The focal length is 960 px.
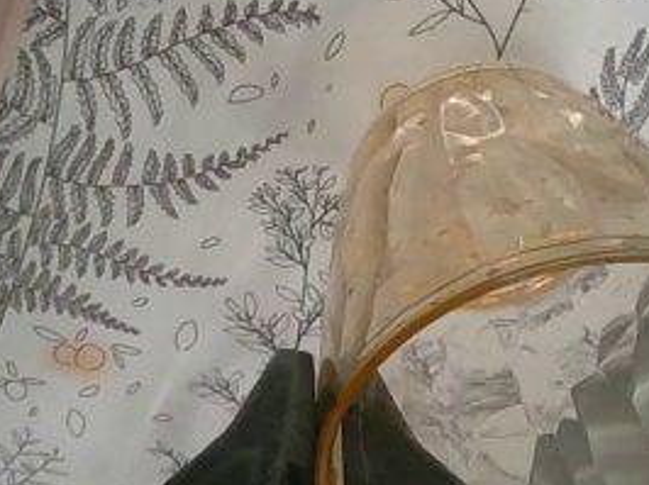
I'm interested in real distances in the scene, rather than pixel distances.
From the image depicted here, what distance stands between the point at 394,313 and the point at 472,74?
0.095 m

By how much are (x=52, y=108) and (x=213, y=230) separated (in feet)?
0.153

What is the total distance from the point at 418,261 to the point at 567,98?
0.262 ft

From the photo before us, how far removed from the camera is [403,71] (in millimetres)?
207

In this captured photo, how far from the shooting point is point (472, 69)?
0.676 feet

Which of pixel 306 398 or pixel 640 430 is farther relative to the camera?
pixel 640 430

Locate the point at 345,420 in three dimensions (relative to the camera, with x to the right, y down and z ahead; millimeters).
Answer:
(3, 22, 119)

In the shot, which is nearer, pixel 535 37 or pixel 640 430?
pixel 640 430

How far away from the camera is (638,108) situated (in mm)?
213

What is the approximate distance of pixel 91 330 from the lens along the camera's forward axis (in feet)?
0.805

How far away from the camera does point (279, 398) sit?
0.121 metres

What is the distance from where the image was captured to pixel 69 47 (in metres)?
0.203

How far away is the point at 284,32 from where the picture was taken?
20.2cm

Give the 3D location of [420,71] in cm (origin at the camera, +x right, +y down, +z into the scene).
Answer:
(2.1, -3.7, 20.7)

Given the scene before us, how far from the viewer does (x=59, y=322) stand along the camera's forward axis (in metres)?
0.244

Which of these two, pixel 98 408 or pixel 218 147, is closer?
pixel 218 147

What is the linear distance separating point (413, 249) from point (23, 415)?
16.7cm
